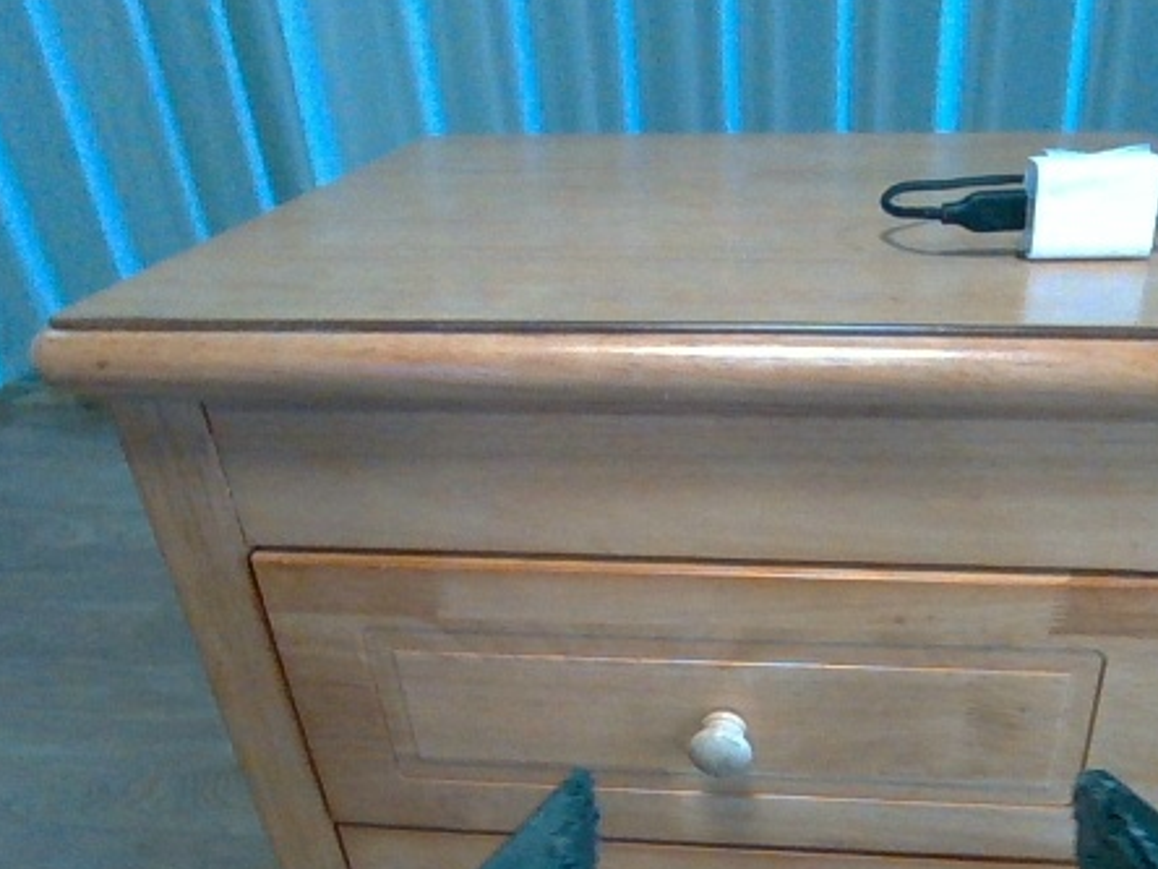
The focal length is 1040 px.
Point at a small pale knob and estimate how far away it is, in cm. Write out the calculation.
Location: (723, 745)
Edges: (721, 711), (721, 776)
Size in the image = 776 - 711 = 65 px
Real size ≈ 2.7 cm
Distance from the camera = focal length × real size / size in the image = 1040 × 2.7 / 65 = 43.2 cm
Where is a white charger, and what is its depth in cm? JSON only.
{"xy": [1094, 202], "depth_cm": 38.9}
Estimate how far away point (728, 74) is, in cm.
137.5
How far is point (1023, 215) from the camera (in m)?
0.398
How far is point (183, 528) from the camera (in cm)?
40.2
